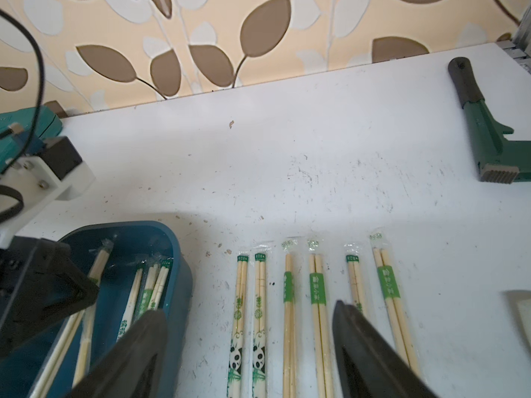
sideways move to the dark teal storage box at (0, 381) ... left 21.8 cm
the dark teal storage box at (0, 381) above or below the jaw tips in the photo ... below
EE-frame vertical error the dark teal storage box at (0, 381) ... down 16.0 cm
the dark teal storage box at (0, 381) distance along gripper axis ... 6.1 cm
